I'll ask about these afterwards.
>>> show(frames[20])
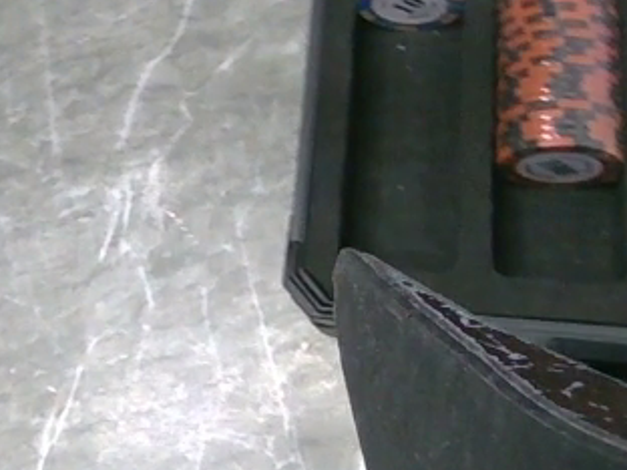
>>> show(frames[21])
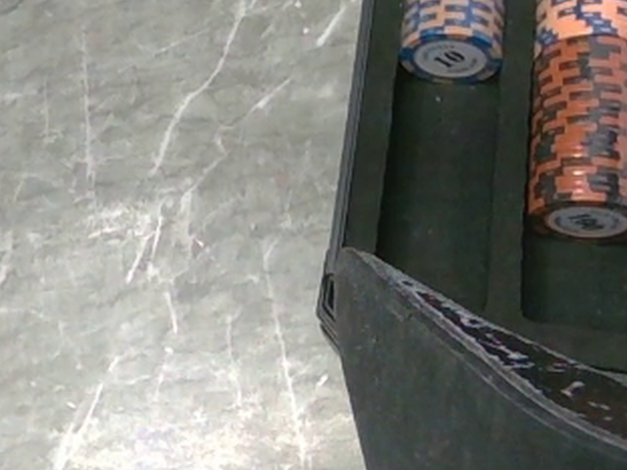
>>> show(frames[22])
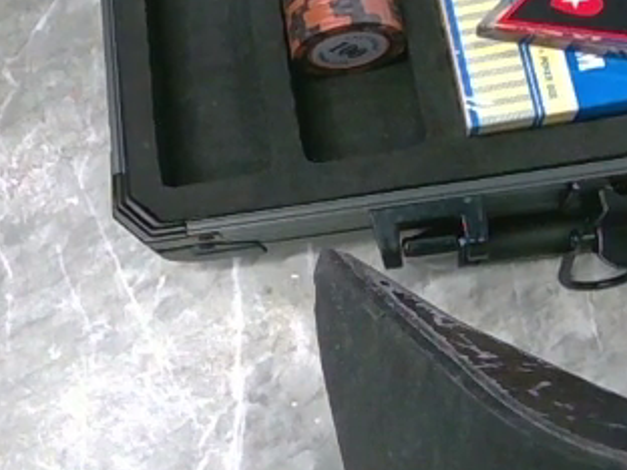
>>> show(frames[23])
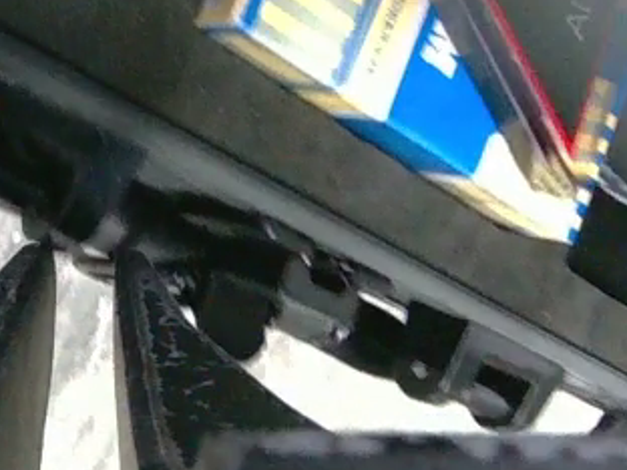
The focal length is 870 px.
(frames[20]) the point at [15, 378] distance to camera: 39.0 centimetres
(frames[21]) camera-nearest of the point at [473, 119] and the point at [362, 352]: the point at [362, 352]
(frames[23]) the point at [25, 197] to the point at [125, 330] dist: 2.6 centimetres
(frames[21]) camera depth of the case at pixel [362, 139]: 35.7 centimetres
